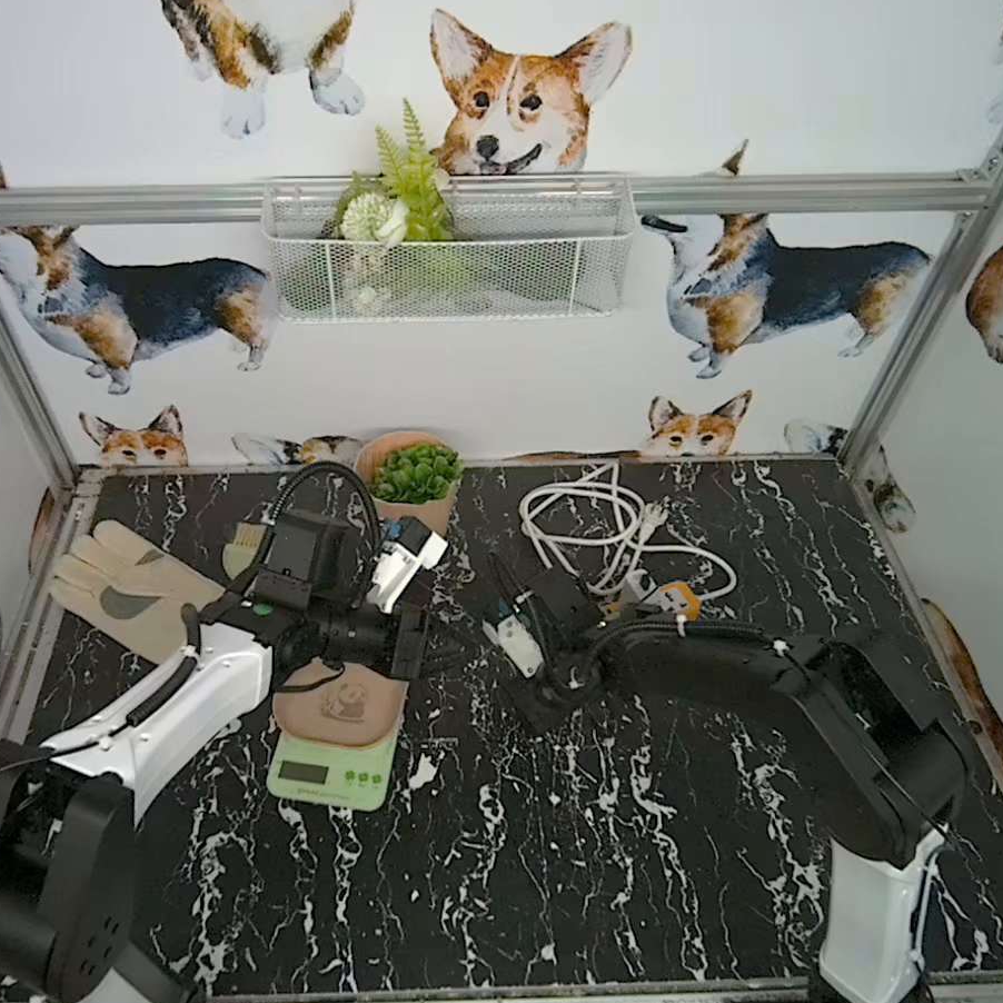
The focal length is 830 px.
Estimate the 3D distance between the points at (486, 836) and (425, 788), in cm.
8.4
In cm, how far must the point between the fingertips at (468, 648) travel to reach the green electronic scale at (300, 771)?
25.3
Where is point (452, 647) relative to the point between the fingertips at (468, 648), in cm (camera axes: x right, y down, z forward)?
-1.6, 0.0, 1.1
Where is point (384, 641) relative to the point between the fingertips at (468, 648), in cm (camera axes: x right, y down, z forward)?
-7.9, -1.5, -6.3
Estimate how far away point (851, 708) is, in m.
0.576
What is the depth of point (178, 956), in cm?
81.2
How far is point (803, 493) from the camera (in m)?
1.214
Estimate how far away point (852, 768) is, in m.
0.511
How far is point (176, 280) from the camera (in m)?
1.031
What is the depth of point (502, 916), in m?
0.836
